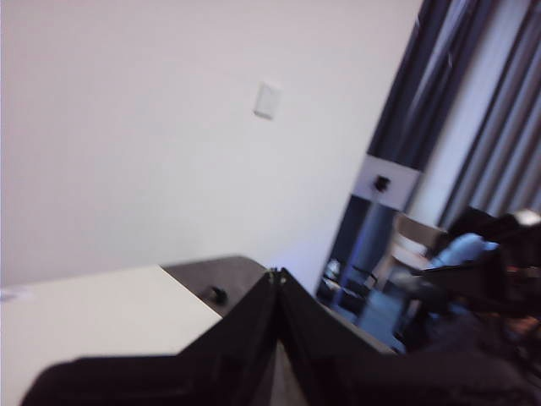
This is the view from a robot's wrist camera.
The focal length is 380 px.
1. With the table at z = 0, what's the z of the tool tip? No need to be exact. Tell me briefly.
The drop is 9 inches.
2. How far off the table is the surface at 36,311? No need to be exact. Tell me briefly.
It's 0 inches up.
